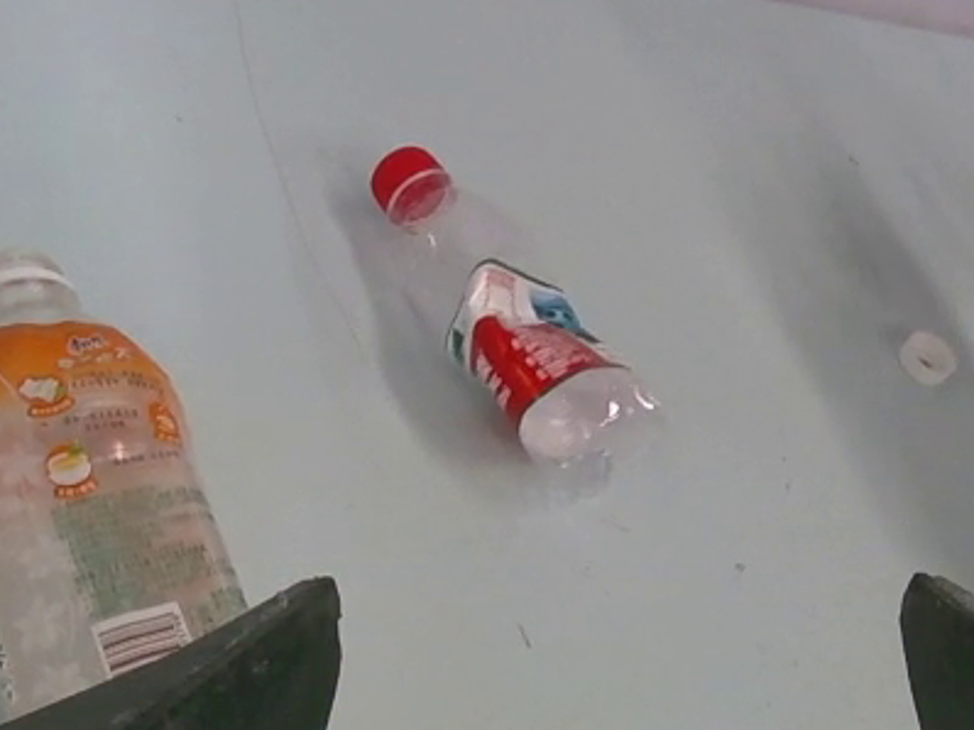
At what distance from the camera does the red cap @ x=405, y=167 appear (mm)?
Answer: About 412mm.
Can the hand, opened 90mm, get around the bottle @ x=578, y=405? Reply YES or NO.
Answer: YES
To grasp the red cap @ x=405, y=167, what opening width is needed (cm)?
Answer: About 3.2cm.
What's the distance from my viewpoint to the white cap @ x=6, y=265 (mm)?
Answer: Its depth is about 308mm.
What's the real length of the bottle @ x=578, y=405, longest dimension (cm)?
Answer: It measures roughly 16.6cm.
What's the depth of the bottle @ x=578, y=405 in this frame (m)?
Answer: Looks like 0.369m.
